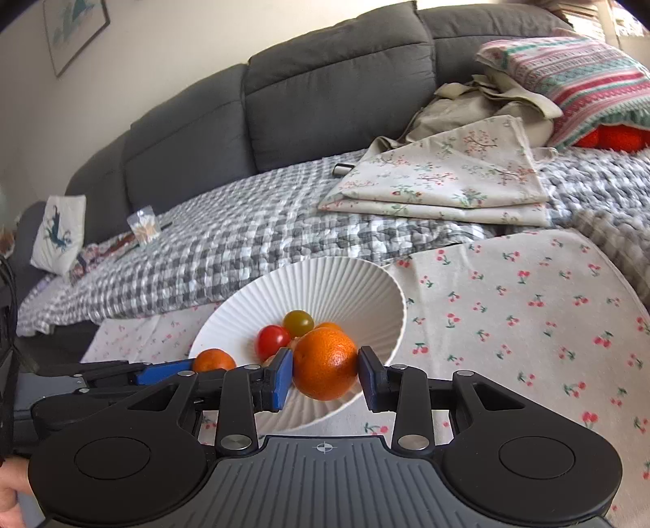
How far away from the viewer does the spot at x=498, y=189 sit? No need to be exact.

13 inches

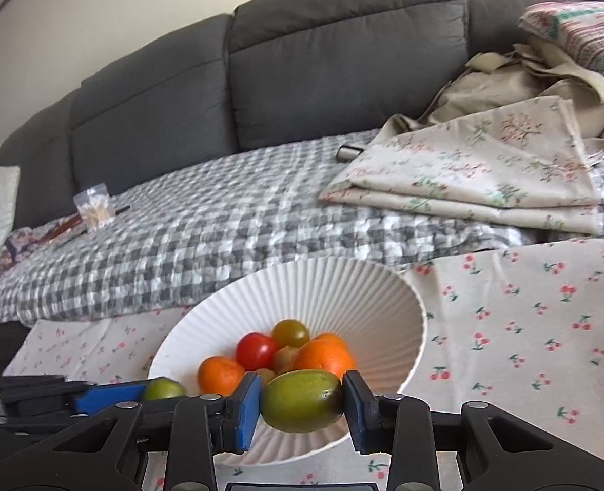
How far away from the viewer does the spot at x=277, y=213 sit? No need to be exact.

18 inches

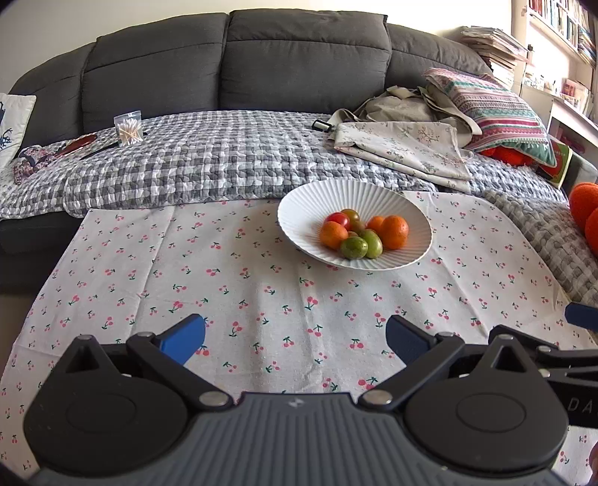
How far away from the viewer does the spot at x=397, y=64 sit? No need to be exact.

32 inches

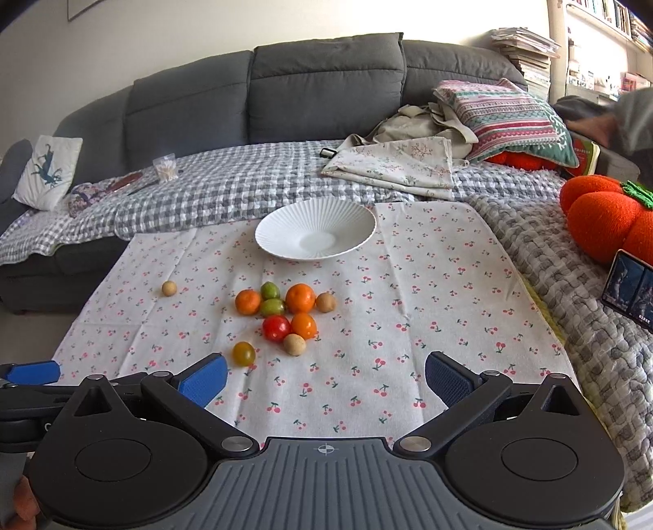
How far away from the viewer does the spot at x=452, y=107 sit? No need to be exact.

29 inches

